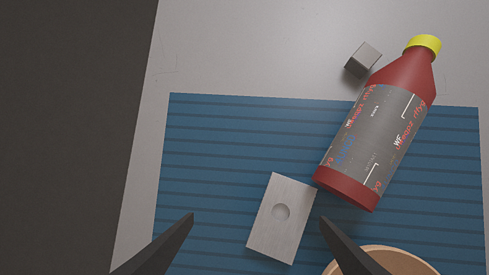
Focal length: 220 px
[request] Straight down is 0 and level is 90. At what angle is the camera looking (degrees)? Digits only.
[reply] 12
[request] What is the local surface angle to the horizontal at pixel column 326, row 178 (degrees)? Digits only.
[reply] 49
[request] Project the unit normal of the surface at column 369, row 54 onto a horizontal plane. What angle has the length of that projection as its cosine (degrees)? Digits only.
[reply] 90
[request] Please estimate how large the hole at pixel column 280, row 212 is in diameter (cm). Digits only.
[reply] 1.9
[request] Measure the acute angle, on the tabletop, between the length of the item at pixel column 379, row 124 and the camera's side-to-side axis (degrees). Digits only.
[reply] 58
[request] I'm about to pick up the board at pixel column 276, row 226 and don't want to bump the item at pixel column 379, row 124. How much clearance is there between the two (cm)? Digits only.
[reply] 0.4
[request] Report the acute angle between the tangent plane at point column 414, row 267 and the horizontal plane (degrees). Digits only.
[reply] 60
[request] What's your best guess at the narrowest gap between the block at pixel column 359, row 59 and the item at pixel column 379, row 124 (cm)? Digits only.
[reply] 0.6
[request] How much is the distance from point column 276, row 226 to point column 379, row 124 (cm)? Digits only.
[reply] 14.0
